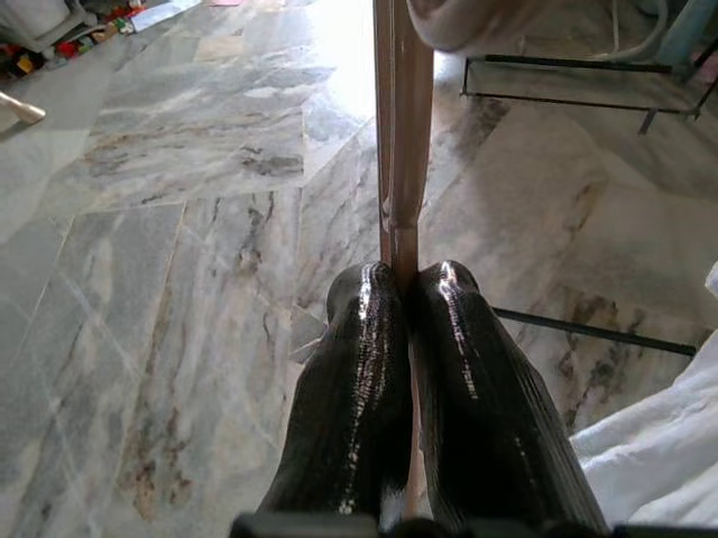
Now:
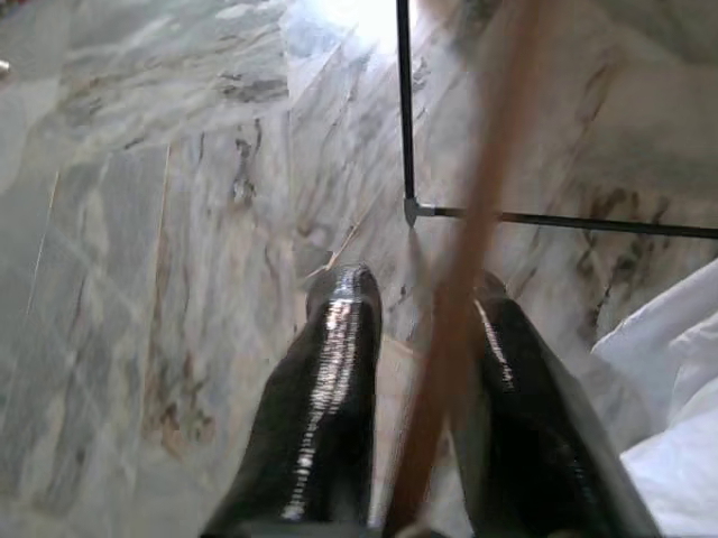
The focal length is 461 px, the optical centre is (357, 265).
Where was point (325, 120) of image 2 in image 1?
[335, 201]
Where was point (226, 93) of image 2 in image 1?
[245, 164]
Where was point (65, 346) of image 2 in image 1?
[51, 391]
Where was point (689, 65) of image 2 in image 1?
[663, 193]
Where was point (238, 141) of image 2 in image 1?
[250, 210]
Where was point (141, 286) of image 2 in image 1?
[138, 338]
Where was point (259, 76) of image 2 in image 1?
[278, 153]
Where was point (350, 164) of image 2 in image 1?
[354, 244]
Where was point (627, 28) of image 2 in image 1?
[611, 154]
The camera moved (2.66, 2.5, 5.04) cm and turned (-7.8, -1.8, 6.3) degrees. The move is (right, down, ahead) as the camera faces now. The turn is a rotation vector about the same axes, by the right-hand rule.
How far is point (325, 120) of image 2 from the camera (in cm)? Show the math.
Same point in image 1: (335, 201)
Lens distortion: small
Without the rotation = (335, 201) rotated by (7.8, 1.8, -6.3) degrees = (338, 138)
Disparity in y = 138 − 120 = 18 px
Pixels from centre = 138 − 265 = -127 px
Depth = (focal length × move down − pixels from centre × move ahead) ÷ disparity = (461 × 2.5 − (-127) × 5.04) ÷ 18 = (1152.5 − (-640.08)) ÷ 18 = 1792.58 ÷ 18 = 99.6 cm
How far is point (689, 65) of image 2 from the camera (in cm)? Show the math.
Same point in image 1: (663, 193)
Lens distortion: small
Without the rotation = (663, 193) rotated by (7.8, 1.8, -6.3) degrees = (682, 88)
Disparity in y = 88 − 65 = 23 px
Pixels from centre = 88 − 265 = -177 px
Depth = (focal length × move down − pixels from centre × move ahead) ÷ disparity = (461 × 2.5 − (-177) × 5.04) ÷ 23 = (1152.5 − (-892.08)) ÷ 23 = 2044.58 ÷ 23 = 88.9 cm
